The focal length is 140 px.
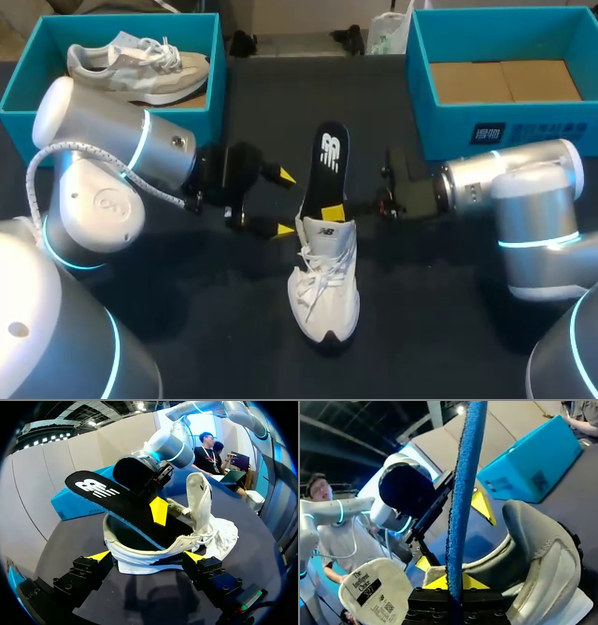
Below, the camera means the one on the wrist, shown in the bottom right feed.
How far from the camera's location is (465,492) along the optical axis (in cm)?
6.4

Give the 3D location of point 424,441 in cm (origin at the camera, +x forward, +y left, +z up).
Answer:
(188.3, 37.0, 105.8)

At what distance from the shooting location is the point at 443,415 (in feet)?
15.168

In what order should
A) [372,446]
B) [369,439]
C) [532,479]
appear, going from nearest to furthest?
[532,479], [369,439], [372,446]

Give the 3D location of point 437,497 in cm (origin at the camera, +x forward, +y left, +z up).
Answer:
(21.5, 1.7, 2.4)

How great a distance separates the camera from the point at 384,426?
3.698m

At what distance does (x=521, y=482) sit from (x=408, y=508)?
260mm

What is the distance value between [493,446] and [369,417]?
12.030 feet

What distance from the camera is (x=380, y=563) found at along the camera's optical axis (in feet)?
0.421

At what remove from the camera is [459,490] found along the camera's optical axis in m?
0.065

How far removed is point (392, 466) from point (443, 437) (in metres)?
2.181

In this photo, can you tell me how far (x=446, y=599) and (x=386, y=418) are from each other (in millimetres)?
5009

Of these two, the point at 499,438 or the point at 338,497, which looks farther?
the point at 338,497

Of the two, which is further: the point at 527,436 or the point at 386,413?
the point at 386,413

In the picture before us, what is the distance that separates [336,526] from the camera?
25.90 inches

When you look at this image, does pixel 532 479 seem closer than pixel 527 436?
Yes

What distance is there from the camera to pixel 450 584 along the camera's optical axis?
7.9 cm

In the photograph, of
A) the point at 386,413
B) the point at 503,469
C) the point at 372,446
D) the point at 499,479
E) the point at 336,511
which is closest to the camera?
the point at 503,469

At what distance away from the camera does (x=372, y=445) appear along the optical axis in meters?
4.095

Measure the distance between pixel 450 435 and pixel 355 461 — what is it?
395.0cm

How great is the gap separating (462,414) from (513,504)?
8.497ft

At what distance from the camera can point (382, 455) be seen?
4.817m

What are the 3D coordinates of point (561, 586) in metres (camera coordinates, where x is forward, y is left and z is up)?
(0.067, -0.080, -0.051)
